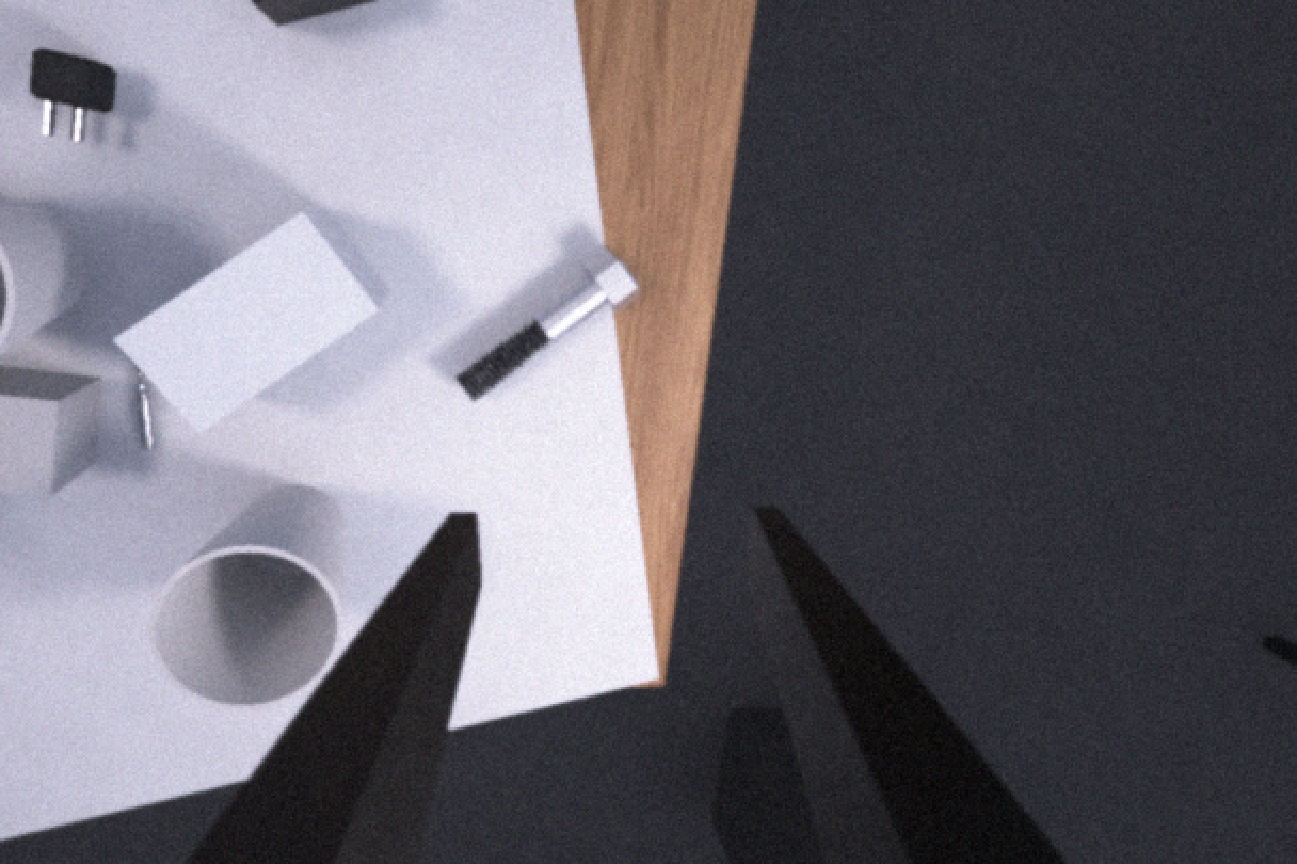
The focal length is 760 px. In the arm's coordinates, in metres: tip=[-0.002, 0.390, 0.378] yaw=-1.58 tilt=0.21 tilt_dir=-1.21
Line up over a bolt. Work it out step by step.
Bolt: at (555, 321)
Where the gripper would land: (505, 300)
Offset right in the picture ≈ 0.026 m
Offset up in the picture ≈ -0.009 m
Picture right, in the arm's axes = (cos(yaw), sin(yaw)) = (cos(-1.58), sin(-1.58)) = (-0.009, -1.000)
Picture up, in the arm's axes = (-sin(yaw), cos(yaw)) = (1.000, -0.009)
Move = offset right · picture right + offset up · picture up = 0.026 · (-0.009, -1.000) + (-0.009) · (1.000, -0.009) = (-0.009, -0.026) m
New position = tip + move = (-0.002, 0.390) + (-0.009, -0.026) = (-0.011, 0.364) m
Length of the move = √((-0.009)² + (-0.026)²) = 0.028 m
Lined up before the move (within 0.02 m)? 0.028 ≥ 0.02, so no
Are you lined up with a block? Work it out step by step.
Block: at (257, 318)
Where the gripper would land: (505, 300)
Offset right in the picture ≈ -0.115 m
Offset up in the picture ≈ 0.007 m, ignoring height (the point only appears below the landing spot because of the viewpoint)
Picture right, in the arm's axes = (cos(yaw), sin(yaw)) = (cos(-1.58), sin(-1.58)) = (-0.009, -1.000)
Picture up, in the arm's axes = (-sin(yaw), cos(yaw)) = (1.000, -0.009)
Move = offset right · picture right + offset up · picture up = -0.115 · (-0.009, -1.000) + 0.007 · (1.000, -0.009) = (0.008, 0.115) m
New position = tip + move = (-0.002, 0.390) + (0.008, 0.115) = (0.006, 0.505) m
Length of the move = √(0.008² + 0.115²) = 0.115 m
Lined up (within 0.02 m)? 0.115 ≥ 0.02, so no
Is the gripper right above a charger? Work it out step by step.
Charger: at (71, 88)
Where the gripper would land: (505, 300)
Offset right in the picture ≈ -0.191 m
Offset up in the picture ≈ 0.110 m
Picture right, in the arm's axes = (cos(yaw), sin(yaw)) = (cos(-1.58), sin(-1.58)) = (-0.009, -1.000)
Picture up, in the arm's axes = (-sin(yaw), cos(yaw)) = (1.000, -0.009)
Move = offset right · picture right + offset up · picture up = -0.191 · (-0.009, -1.000) + 0.110 · (1.000, -0.009) = (0.112, 0.190) m
New position = tip + move = (-0.002, 0.390) + (0.112, 0.190) = (0.110, 0.580) m
Length of the move = √(0.112² + 0.190²) = 0.221 m
Lined up (within 0.02 m)? 0.221 ≥ 0.02, so no
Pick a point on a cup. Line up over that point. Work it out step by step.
Cup: at (257, 604)
Where the gripper would land: (505, 300)
Offset right in the picture ≈ -0.141 m
Offset up in the picture ≈ -0.153 m
Picture right, in the arm's axes = (cos(yaw), sin(yaw)) = (cos(-1.58), sin(-1.58)) = (-0.009, -1.000)
Picture up, in the arm's axes = (-sin(yaw), cos(yaw)) = (1.000, -0.009)
Move = offset right · picture right + offset up · picture up = -0.141 · (-0.009, -1.000) + (-0.153) · (1.000, -0.009) = (-0.152, 0.142) m
New position = tip + move = (-0.002, 0.390) + (-0.152, 0.142) = (-0.154, 0.532) m
Length of the move = √((-0.152)² + 0.142²) = 0.208 m
Lined up before the move (within 0.02 m)? 0.208 ≥ 0.02, so no
